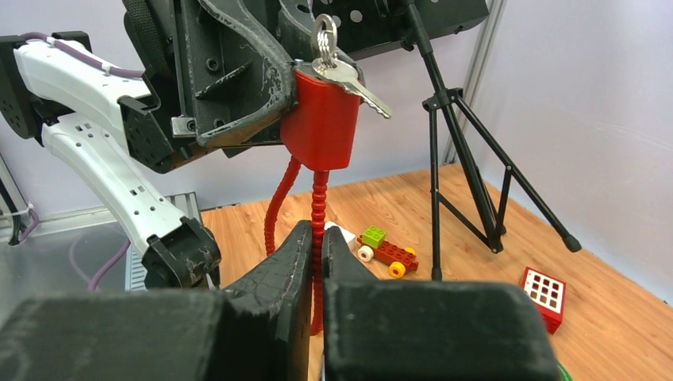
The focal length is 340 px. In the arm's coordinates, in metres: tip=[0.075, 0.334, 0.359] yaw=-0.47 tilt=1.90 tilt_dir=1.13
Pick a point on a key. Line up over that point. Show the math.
Key: pixel (340, 75)
Where the gripper would land: (319, 229)
Offset right in the picture ≈ 0.005 m
Offset up in the picture ≈ -0.009 m (measured in the arm's xy plane; from this camera angle, the point appears above the landing spot)
Picture right, in the arm's axes = (cos(yaw), sin(yaw)) = (cos(-0.47), sin(-0.47)) = (0.892, -0.453)
Picture up, in the arm's axes = (-sin(yaw), cos(yaw)) = (0.453, 0.892)
Move = offset right × picture right + offset up × picture up = 0.005 × (0.892, -0.453) + (-0.009) × (0.453, 0.892) = (0.000, -0.010) m
Target = tip + move = (0.075, 0.334) + (0.000, -0.010) = (0.075, 0.324) m
Length of the move = √(0.000² + (-0.010)²) = 0.010 m
Lined up before the move (within 0.02 m)? 0.010 < 0.02, so yes
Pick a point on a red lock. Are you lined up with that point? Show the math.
Red lock: pixel (318, 126)
Where the gripper would land: (319, 229)
Offset right in the picture ≈ -0.001 m
Offset up in the picture ≈ -0.013 m (measured in the arm's xy plane; from this camera angle, the point appears above the landing spot)
Picture right, in the arm's axes = (cos(yaw), sin(yaw)) = (cos(-0.47), sin(-0.47)) = (0.892, -0.453)
Picture up, in the arm's axes = (-sin(yaw), cos(yaw)) = (0.453, 0.892)
Move = offset right × picture right + offset up × picture up = -0.001 × (0.892, -0.453) + (-0.013) × (0.453, 0.892) = (-0.007, -0.011) m
Target = tip + move = (0.075, 0.334) + (-0.007, -0.011) = (0.068, 0.323) m
Length of the move = √((-0.007)² + (-0.011)²) = 0.013 m
Lined up (within 0.02 m)? 0.013 < 0.02, so yes
